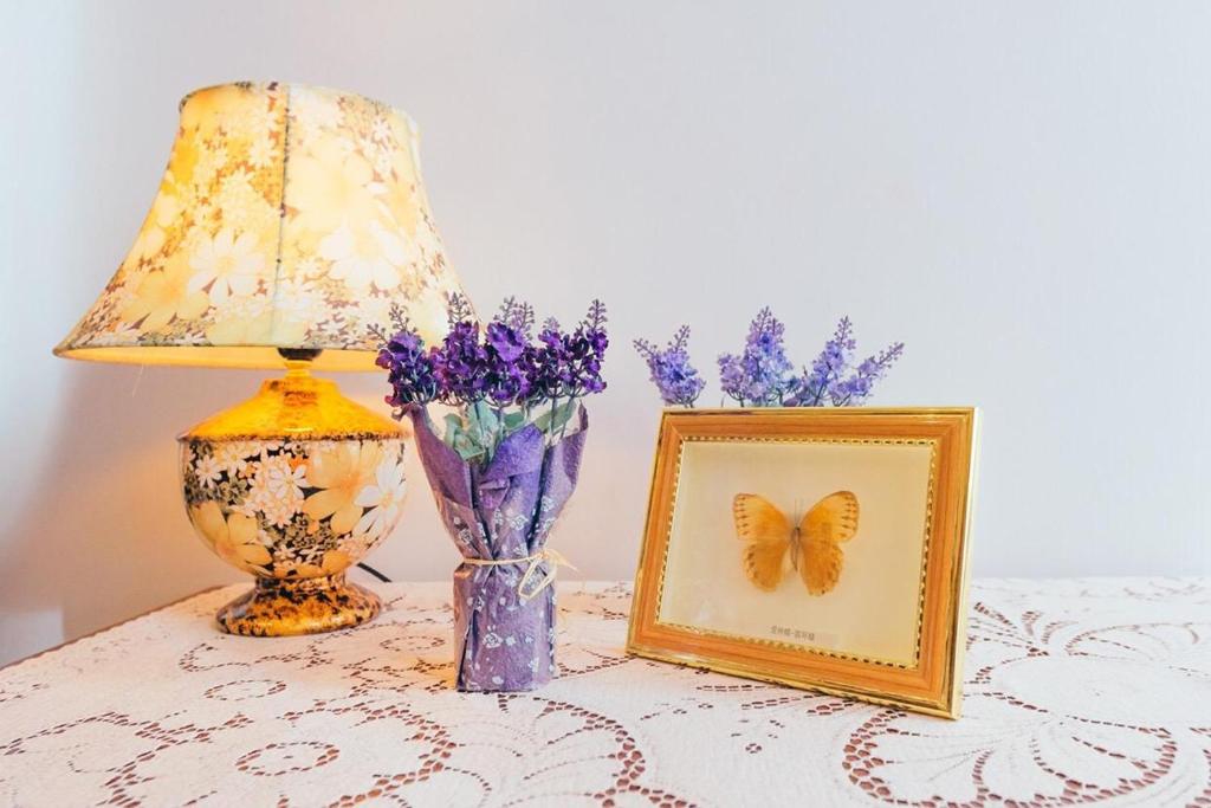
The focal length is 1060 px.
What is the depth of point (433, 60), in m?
1.00
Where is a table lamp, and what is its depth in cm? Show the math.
Location: (292, 301)
Opposite edges: (278, 83), (287, 629)
Size in pixels = √((287 − 278)² + (629 − 83)²) = 546 px
True size ≈ 39.7 cm
Depth = focal length × true size ÷ size in pixels = 1060 × 39.7 ÷ 546 = 77.1 cm
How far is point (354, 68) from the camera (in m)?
1.02
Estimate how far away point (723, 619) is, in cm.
67.6
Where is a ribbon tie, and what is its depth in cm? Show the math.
Location: (530, 569)
Opposite edges: (462, 562), (574, 568)
Size in pixels = √((574 − 462)² + (568 − 562)²) = 112 px
True size ≈ 6.8 cm
Depth = focal length × true size ÷ size in pixels = 1060 × 6.8 ÷ 112 = 64.4 cm
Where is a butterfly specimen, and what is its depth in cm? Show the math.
Location: (795, 541)
Opposite edges: (737, 537), (853, 537)
Size in pixels = 853 − 737 = 116 px
True size ≈ 7.3 cm
Depth = focal length × true size ÷ size in pixels = 1060 × 7.3 ÷ 116 = 66.7 cm
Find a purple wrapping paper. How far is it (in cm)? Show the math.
Location: (503, 534)
Opposite edges: (503, 441), (505, 689)
Size in pixels = √((505 − 503)² + (689 − 441)²) = 248 px
True size ≈ 14.8 cm
Depth = focal length × true size ÷ size in pixels = 1060 × 14.8 ÷ 248 = 63.3 cm
